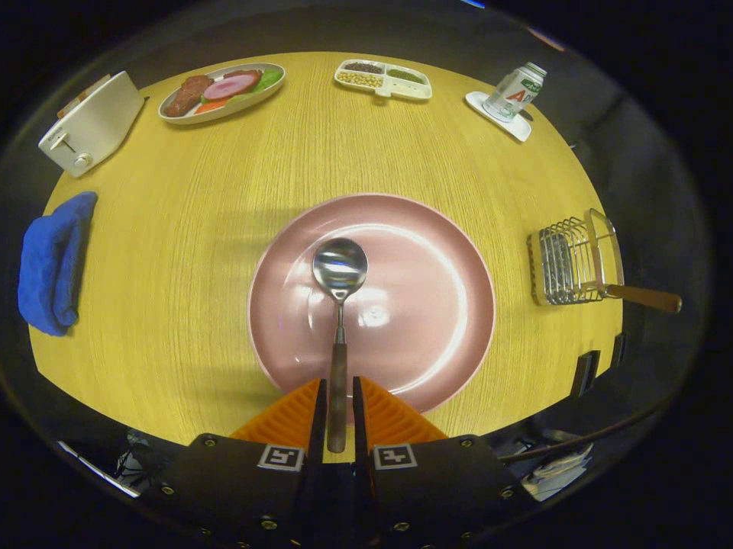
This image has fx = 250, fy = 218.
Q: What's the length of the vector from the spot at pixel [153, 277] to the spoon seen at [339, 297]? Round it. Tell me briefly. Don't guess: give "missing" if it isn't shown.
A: Around 18 cm, point to point.
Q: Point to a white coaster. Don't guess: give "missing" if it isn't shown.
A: [517, 127]
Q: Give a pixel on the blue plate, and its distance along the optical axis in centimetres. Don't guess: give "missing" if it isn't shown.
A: missing
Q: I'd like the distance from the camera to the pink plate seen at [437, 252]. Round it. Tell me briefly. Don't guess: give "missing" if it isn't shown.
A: It's roughly 22 cm from the lens.
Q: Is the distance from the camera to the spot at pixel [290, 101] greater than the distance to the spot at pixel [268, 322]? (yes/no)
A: Yes
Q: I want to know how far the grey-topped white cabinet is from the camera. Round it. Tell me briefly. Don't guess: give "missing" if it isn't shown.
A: missing
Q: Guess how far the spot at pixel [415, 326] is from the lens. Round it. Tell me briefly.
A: It's roughly 20 cm from the lens.
